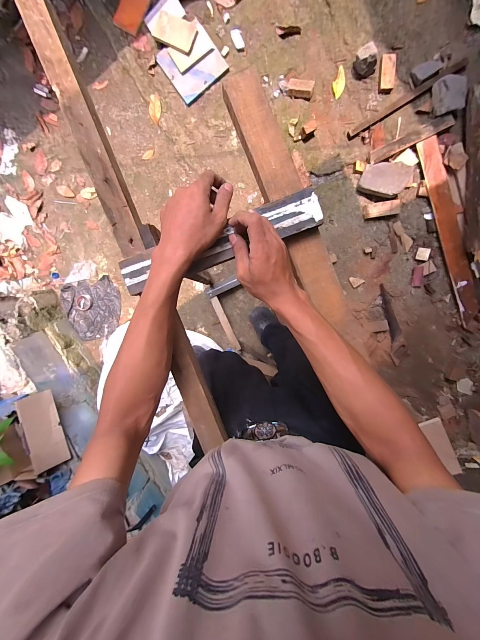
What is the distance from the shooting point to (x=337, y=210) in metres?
1.264

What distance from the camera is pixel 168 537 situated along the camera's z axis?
0.240 m

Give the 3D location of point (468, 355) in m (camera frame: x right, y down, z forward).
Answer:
(1.197, 0.188, 1.355)

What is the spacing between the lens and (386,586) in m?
0.195

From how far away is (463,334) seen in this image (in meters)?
1.323

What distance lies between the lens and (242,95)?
40.2 centimetres

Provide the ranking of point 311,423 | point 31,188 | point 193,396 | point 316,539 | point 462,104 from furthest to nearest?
point 31,188, point 462,104, point 311,423, point 193,396, point 316,539

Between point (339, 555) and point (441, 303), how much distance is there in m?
1.469

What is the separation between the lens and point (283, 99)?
1194 mm

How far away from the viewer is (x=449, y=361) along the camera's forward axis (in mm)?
1373

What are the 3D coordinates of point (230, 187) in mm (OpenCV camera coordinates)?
(-14, -186, 363)

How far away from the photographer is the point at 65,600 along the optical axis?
0.604ft

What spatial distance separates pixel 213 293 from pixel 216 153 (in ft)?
2.225

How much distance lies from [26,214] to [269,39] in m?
1.481

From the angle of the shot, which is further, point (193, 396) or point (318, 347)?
point (193, 396)

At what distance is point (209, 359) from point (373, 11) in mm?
1614

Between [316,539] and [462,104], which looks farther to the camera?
[462,104]

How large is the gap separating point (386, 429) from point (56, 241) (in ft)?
5.543

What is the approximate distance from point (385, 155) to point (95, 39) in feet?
4.825

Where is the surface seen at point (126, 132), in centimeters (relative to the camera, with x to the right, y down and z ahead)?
(-56.6, -93.7, 129.2)

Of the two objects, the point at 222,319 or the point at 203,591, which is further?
the point at 222,319

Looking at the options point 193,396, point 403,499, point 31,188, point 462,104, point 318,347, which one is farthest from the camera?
point 31,188

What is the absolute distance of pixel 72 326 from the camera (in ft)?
4.794
